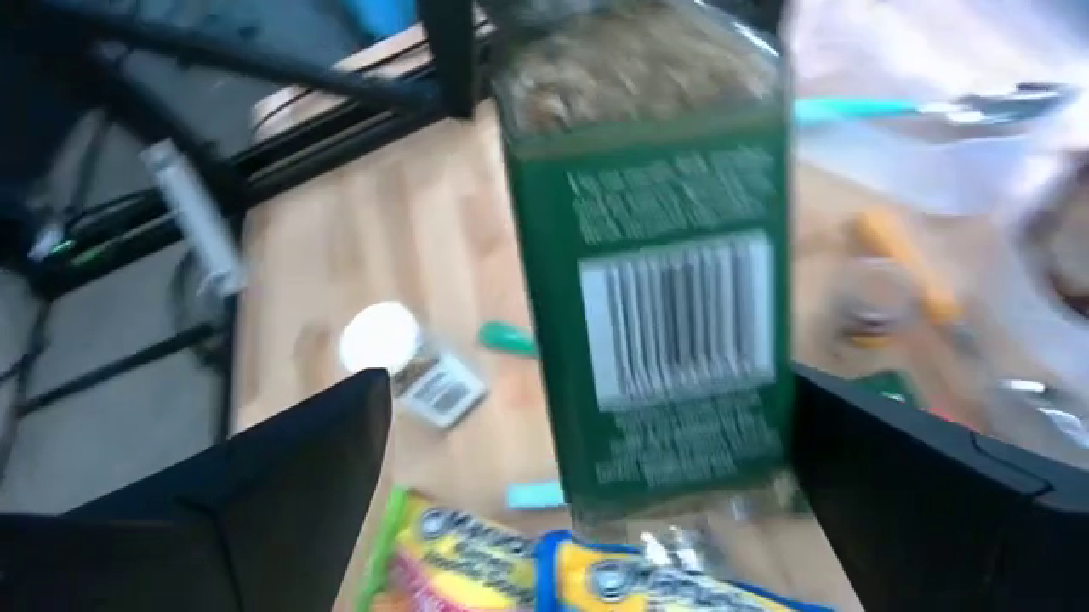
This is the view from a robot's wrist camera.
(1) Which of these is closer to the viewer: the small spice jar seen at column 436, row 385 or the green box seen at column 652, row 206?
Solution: That would be the green box.
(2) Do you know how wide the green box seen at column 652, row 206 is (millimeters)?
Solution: I'd estimate 40 millimeters.
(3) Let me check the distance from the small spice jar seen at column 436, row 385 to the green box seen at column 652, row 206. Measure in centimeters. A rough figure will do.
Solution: Roughly 29 centimeters in a straight line.
